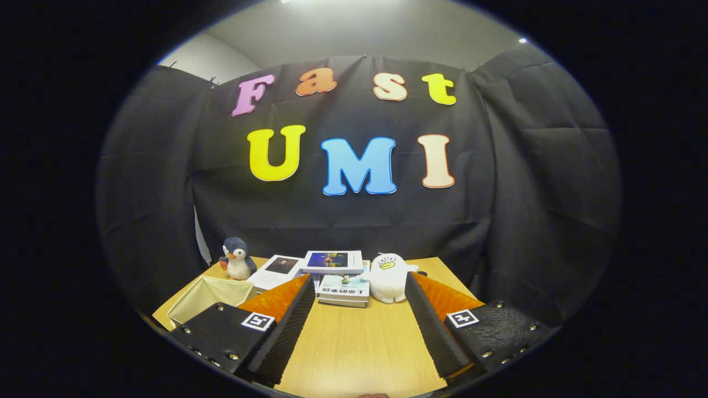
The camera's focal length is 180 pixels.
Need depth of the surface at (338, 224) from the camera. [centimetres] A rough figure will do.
93 centimetres.

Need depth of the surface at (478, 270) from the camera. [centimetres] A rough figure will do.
89 centimetres.

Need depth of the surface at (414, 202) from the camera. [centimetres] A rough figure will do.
89 centimetres.

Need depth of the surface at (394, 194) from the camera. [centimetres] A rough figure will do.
89 centimetres.

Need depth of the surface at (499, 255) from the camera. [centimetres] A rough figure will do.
74 centimetres.

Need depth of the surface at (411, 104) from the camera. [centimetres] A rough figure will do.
80 centimetres.

